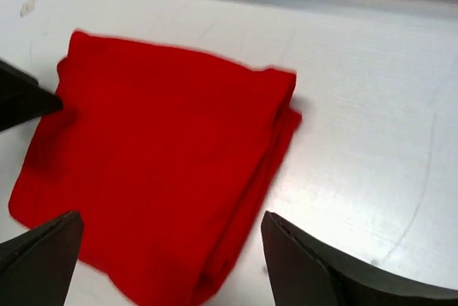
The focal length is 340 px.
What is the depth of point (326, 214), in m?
0.248
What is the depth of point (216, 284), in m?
0.258
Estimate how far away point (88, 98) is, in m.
0.332
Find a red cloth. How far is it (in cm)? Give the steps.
Location: (165, 145)
Endpoints: (98, 269), (198, 51)
Apparent span = √((198 - 98)² + (269 - 51)²) = 240 px
Physical span ≈ 20.4 cm
Distance = focal length × physical span / apparent span = 340 × 20.4 / 240 = 28.9 cm
